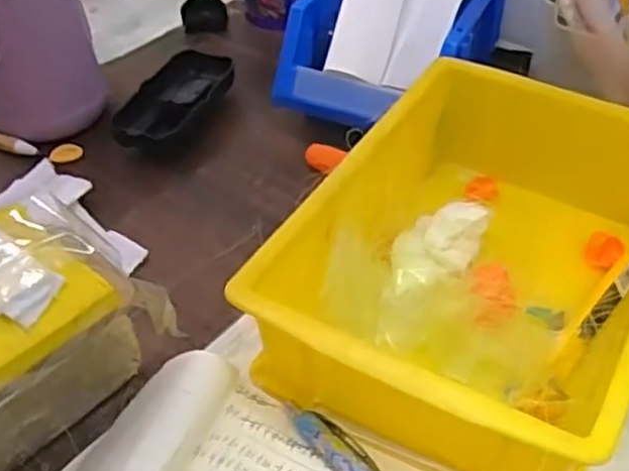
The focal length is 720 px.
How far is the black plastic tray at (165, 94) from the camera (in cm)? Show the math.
Opposite edges: (219, 55), (131, 148)
Actual span ≈ 9.5 cm
Apparent span = √((219 - 131)² + (148 - 55)²) = 128 px
Depth = focal length × actual span / apparent span = 720 × 9.5 / 128 = 53.4 cm
